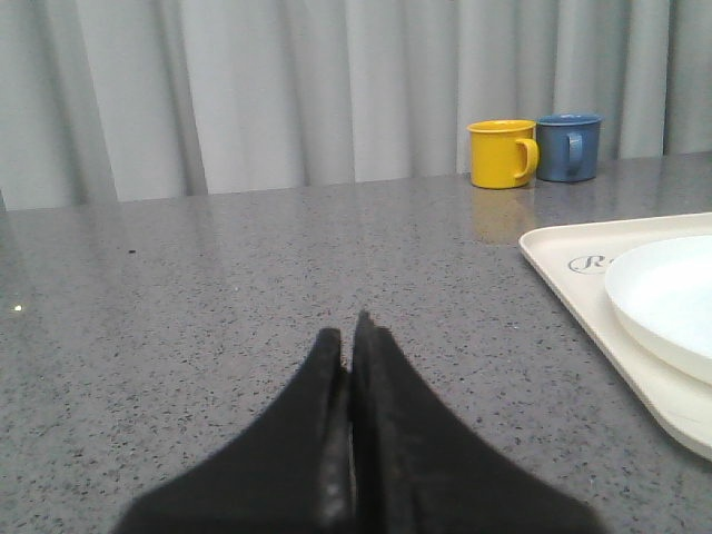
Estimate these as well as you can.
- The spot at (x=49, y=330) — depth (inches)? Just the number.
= 15.0
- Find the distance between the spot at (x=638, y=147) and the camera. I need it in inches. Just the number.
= 27.9
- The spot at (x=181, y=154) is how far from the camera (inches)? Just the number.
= 28.2
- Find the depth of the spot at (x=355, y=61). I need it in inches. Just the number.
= 26.3
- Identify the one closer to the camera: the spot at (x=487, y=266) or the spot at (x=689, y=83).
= spot at (x=487, y=266)
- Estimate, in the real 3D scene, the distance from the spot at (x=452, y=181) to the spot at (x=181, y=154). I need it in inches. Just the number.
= 13.9
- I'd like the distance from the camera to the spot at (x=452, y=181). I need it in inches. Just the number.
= 26.6
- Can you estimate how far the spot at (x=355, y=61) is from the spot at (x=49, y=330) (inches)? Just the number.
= 17.9
